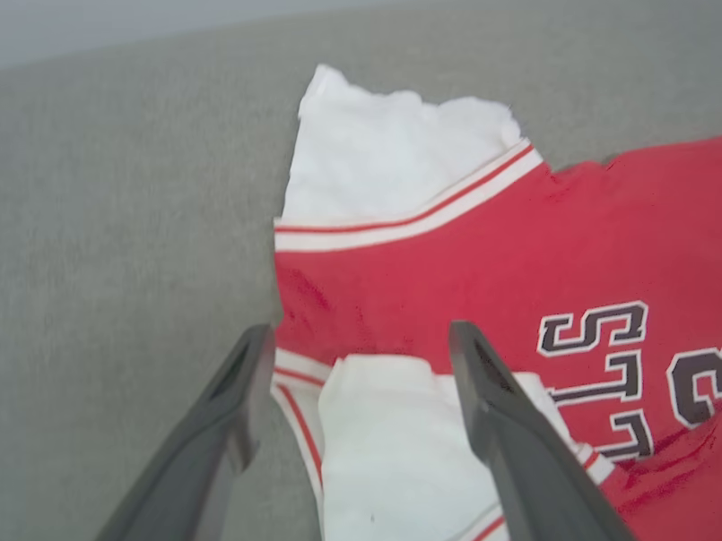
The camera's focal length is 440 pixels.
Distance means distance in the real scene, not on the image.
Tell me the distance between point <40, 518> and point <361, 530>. 16.3 cm
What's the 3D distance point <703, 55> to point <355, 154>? 30.5 cm
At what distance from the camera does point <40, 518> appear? 21.1 cm
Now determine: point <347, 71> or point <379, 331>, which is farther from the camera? point <347, 71>
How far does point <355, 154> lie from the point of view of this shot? 27.1 cm
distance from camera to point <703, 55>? 34.3 cm
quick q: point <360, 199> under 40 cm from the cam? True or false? true
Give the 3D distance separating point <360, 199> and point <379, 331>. 7.9 cm
